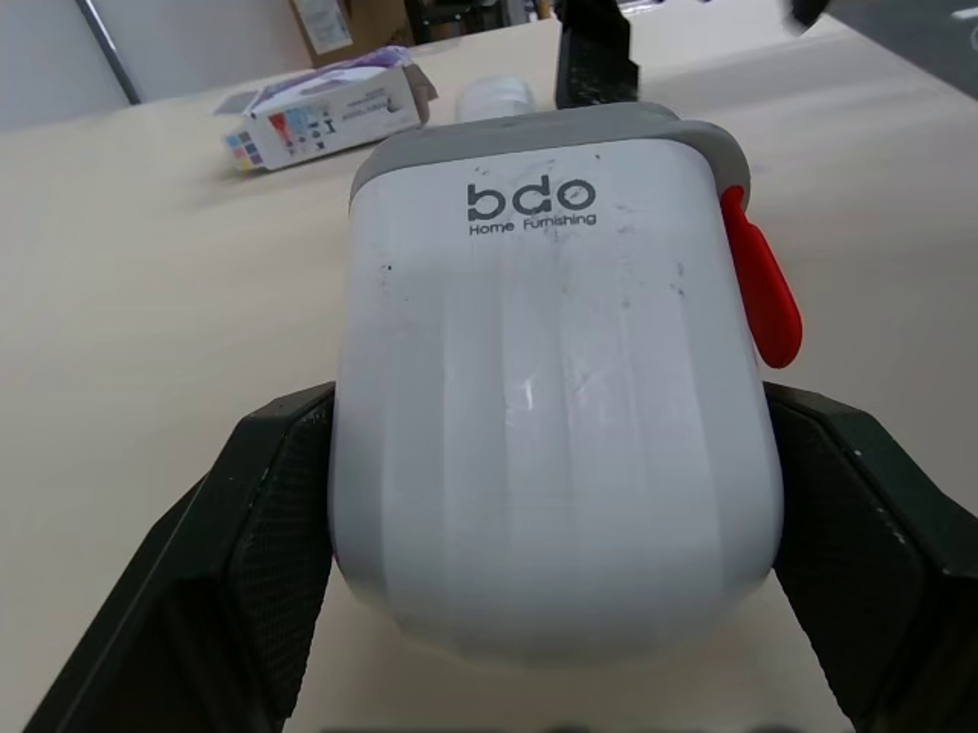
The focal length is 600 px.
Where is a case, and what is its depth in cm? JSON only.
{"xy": [558, 384], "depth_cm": 7.6}
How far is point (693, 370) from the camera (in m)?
0.076
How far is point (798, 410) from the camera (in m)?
0.081
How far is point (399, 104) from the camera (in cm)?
32.5
